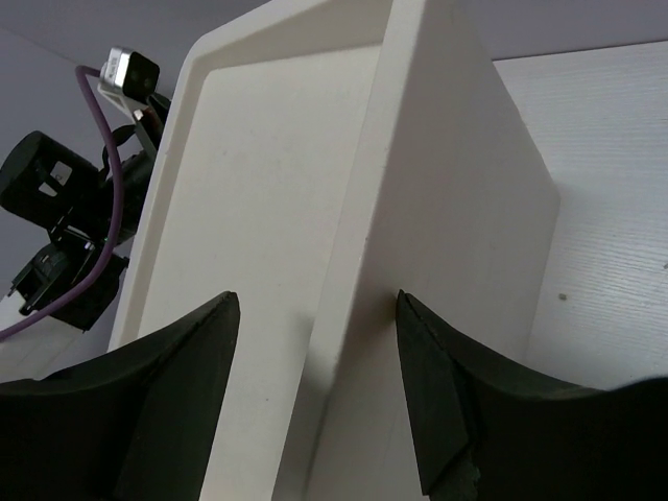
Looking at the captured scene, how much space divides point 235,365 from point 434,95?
0.154m

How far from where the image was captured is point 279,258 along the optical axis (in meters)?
0.200

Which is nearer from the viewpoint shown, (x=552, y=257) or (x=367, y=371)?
(x=367, y=371)

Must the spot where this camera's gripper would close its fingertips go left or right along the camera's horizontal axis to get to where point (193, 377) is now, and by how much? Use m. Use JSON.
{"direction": "left", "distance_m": 0.029}

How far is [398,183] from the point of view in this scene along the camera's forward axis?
13.7 centimetres

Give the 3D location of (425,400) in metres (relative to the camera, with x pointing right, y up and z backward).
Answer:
(0.024, -0.038, -0.107)

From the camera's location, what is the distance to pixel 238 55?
23.6cm

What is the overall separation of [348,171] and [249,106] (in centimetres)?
8.6

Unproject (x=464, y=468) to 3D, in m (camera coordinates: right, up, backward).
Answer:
(0.024, -0.039, -0.075)

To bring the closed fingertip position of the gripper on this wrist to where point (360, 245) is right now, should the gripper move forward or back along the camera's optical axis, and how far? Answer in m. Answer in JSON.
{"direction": "back", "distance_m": 0.020}

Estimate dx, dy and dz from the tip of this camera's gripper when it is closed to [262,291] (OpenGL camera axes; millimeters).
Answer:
(-29, -1, -53)

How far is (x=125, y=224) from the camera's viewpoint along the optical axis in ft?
1.275

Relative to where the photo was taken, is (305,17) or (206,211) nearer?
(305,17)

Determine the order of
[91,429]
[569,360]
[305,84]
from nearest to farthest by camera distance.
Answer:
[91,429], [305,84], [569,360]

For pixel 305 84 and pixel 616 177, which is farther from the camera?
pixel 616 177

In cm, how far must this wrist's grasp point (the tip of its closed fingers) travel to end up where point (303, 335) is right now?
4.0

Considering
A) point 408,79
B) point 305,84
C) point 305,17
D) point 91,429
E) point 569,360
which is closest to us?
point 91,429

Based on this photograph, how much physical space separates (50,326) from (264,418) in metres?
0.289

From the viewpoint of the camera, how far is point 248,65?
0.239m

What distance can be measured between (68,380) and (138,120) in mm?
342

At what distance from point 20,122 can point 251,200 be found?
0.637 m

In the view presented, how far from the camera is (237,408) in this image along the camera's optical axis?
7.87 inches

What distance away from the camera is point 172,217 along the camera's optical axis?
0.261m

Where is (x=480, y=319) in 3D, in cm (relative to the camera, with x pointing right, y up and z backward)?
(8.3, -3.6, -23.2)

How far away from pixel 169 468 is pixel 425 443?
6.3cm

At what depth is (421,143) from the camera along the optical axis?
0.478ft

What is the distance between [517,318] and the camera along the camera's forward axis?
0.983 feet
